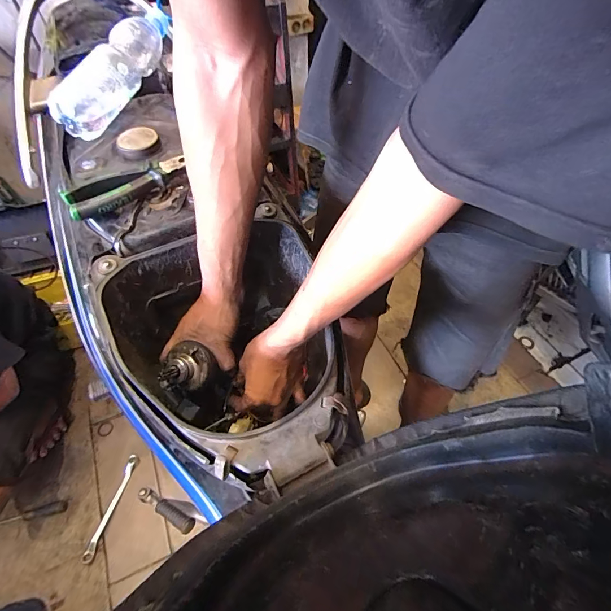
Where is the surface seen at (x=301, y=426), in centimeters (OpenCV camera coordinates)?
(-0.3, 11.3, 33.4)

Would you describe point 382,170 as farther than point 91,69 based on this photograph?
No

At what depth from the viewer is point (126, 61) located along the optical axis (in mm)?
511

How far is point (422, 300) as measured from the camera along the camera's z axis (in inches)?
24.34

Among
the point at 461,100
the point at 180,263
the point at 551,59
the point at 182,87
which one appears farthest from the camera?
the point at 180,263

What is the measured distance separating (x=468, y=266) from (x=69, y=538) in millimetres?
1163

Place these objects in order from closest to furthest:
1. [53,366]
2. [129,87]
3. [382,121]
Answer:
[382,121] → [129,87] → [53,366]

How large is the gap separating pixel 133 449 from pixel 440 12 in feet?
3.882

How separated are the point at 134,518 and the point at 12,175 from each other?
149.6cm

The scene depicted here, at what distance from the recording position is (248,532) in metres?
0.234

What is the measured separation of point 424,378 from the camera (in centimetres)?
63.9

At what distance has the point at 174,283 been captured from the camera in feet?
1.496

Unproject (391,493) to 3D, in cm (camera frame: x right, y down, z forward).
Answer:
(5.6, 12.4, 23.5)

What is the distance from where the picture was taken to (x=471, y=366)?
1.921 ft

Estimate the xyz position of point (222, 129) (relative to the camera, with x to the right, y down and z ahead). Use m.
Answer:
(-0.072, -0.153, 0.309)

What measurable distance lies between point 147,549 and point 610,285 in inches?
52.80

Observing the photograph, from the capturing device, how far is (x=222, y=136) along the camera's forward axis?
31.3cm

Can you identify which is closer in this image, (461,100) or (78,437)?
(461,100)

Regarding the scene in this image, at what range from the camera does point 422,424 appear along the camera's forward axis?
0.288 meters

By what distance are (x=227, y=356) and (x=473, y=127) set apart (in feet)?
1.194

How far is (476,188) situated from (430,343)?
16.79 inches

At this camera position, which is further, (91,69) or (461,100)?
(91,69)

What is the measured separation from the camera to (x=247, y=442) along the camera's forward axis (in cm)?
32.5
